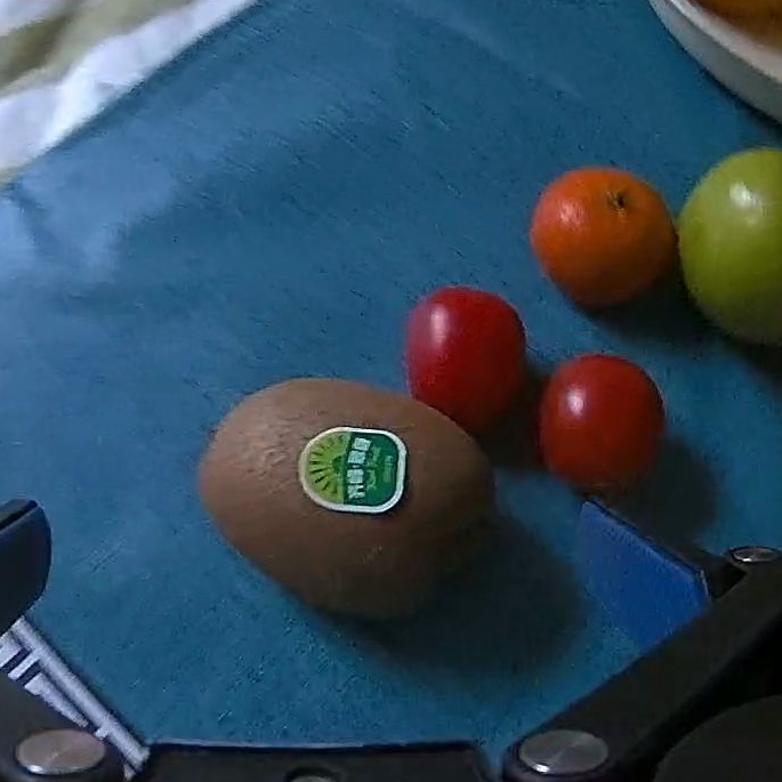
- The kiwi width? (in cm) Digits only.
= 5.8
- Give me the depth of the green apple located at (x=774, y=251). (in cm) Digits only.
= 18.5
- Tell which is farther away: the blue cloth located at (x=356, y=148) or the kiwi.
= blue cloth
